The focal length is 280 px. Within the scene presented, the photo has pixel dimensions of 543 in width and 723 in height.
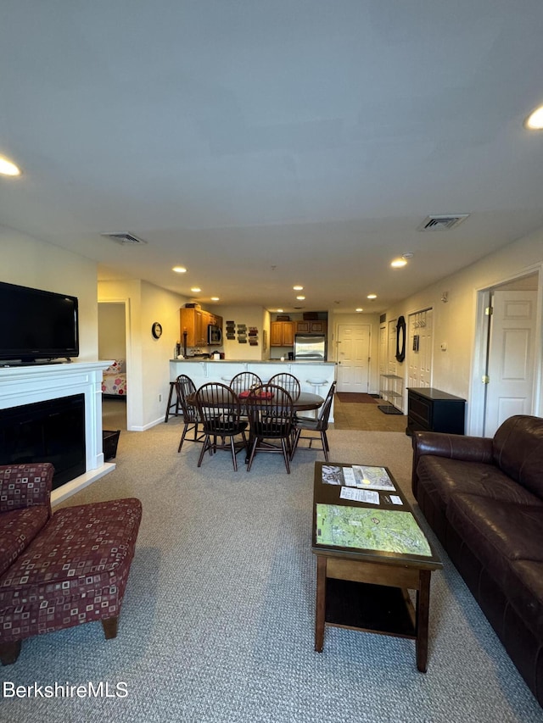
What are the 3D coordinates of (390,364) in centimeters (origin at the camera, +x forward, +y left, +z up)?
(688, -292, -6)

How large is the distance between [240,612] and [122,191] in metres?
2.58

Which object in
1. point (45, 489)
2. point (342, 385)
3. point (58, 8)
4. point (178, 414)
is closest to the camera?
point (58, 8)

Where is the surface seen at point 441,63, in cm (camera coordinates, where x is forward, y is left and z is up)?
(101, -61, 107)

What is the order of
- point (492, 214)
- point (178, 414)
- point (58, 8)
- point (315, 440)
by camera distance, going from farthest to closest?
point (178, 414) > point (315, 440) > point (492, 214) > point (58, 8)

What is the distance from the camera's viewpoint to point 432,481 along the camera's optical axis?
6.35 ft

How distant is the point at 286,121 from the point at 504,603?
2311mm

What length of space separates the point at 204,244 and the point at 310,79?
199 centimetres

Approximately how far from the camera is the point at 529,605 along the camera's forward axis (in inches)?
40.3

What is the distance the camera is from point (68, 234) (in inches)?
102

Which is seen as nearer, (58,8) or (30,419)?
(58,8)

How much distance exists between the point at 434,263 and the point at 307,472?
2915 millimetres

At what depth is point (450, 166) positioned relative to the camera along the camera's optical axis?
1.59 metres

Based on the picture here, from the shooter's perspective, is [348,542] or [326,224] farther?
[326,224]

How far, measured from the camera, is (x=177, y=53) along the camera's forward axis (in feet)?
3.24

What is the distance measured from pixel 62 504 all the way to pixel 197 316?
3956 mm

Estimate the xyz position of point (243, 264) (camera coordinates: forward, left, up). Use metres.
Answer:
(3.57, 0.35, 1.24)

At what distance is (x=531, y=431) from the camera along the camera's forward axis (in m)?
1.93

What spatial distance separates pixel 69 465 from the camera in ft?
8.68

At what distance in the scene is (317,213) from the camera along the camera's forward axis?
2148 millimetres

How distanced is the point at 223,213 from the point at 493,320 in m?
3.22

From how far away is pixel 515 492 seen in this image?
1.72 metres

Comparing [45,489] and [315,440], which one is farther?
[315,440]
